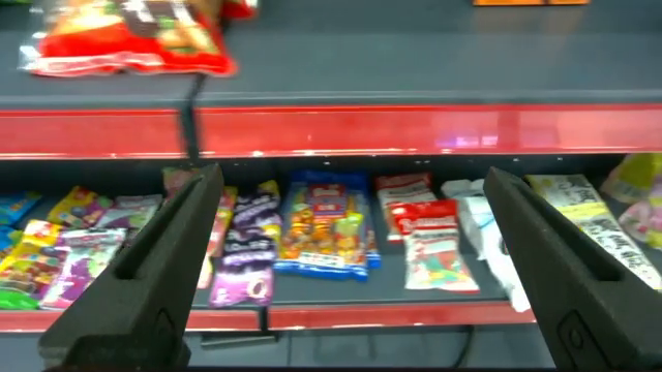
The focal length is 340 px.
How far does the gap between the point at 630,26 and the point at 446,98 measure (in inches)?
10.54

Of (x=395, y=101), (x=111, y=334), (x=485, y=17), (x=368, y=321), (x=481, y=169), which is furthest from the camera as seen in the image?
(x=481, y=169)

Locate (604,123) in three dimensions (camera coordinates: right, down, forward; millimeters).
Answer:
(217, -55, 266)

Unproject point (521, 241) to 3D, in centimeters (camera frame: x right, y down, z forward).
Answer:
(5.6, 1.5, 10.0)

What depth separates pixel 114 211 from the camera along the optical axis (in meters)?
0.687

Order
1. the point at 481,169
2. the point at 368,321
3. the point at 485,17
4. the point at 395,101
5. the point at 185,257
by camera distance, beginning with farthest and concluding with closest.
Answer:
the point at 481,169, the point at 368,321, the point at 485,17, the point at 395,101, the point at 185,257

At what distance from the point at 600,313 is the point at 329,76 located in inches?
9.94

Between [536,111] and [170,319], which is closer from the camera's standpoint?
[170,319]

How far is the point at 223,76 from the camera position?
0.282m

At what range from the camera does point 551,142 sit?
27.0cm

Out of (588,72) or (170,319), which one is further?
(588,72)

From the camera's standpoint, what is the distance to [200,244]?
0.339 feet

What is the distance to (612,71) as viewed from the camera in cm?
28.6

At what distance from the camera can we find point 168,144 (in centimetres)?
26.4

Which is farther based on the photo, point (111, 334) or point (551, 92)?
point (551, 92)

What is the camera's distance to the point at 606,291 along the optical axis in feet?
0.239

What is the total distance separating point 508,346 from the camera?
0.866 meters

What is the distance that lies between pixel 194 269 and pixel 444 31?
0.347 m

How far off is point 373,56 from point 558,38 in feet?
0.622

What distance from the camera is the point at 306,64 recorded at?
0.299 metres

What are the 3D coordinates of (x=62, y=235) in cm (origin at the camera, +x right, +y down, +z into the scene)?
(-49.5, 7.9, 61.6)

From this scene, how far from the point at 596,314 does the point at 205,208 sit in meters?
0.106

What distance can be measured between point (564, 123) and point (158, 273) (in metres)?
0.302
